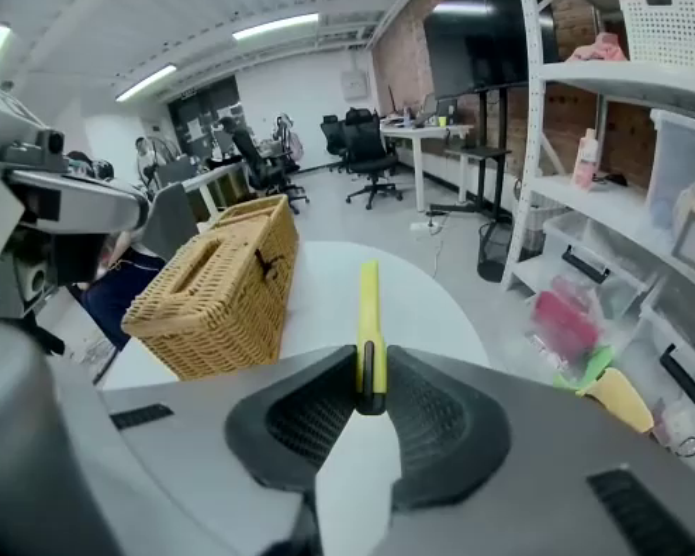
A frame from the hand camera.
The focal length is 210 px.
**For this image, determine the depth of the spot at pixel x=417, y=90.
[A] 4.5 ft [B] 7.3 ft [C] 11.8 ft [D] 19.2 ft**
[B] 7.3 ft

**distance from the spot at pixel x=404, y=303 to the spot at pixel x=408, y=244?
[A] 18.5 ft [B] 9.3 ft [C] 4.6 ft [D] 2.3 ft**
[C] 4.6 ft

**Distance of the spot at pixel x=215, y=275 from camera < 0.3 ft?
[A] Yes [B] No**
[B] No

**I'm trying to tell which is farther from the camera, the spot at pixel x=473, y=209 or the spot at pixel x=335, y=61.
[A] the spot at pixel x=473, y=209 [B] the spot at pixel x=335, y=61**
[B] the spot at pixel x=335, y=61

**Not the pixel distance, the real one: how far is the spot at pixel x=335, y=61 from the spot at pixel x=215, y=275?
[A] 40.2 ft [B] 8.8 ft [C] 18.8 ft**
[C] 18.8 ft

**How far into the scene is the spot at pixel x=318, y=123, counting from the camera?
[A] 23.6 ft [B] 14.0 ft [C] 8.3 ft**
[B] 14.0 ft

